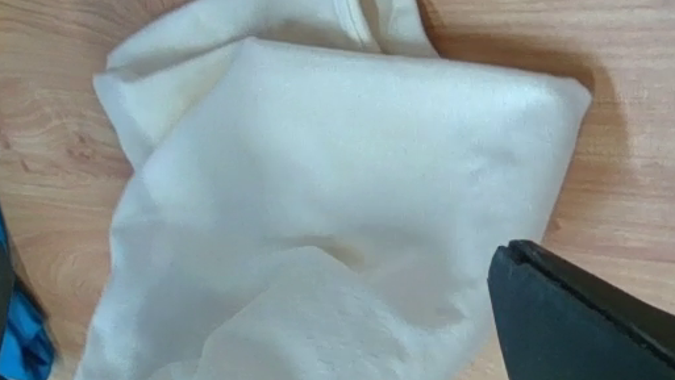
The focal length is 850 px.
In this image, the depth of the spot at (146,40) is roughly 39.1 cm.
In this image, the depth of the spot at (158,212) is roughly 39.1 cm.
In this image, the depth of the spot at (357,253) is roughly 32.4 cm.
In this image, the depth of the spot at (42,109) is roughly 48.7 cm.
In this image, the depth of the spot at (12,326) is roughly 60.1 cm.
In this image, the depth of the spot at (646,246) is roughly 29.7 cm.
